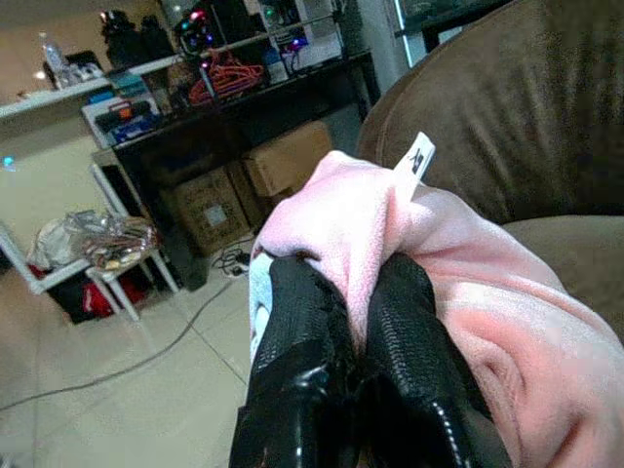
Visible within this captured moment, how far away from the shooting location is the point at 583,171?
0.601 m

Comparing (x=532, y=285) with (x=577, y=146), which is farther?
(x=577, y=146)

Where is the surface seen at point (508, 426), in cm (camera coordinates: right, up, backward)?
(3.5, -3.5, -7.1)

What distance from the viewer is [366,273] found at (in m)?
0.075

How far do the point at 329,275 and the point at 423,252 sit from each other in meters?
0.032

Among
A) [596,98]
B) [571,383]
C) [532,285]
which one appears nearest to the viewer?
[571,383]

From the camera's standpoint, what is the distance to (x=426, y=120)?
65.1 centimetres

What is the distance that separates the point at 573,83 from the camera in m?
0.587

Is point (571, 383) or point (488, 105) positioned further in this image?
point (488, 105)

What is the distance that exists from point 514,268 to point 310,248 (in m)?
0.070

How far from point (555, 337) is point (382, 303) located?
0.037 metres

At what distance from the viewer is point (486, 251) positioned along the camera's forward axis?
11.3 cm

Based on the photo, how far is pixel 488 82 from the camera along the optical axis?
637 millimetres

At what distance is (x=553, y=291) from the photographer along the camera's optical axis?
0.116 metres

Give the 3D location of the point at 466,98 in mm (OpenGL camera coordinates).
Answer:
(249, 215, -644)

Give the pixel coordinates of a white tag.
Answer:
[420,154]

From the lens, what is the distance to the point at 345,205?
84 millimetres

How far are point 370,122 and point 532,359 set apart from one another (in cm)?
67.0
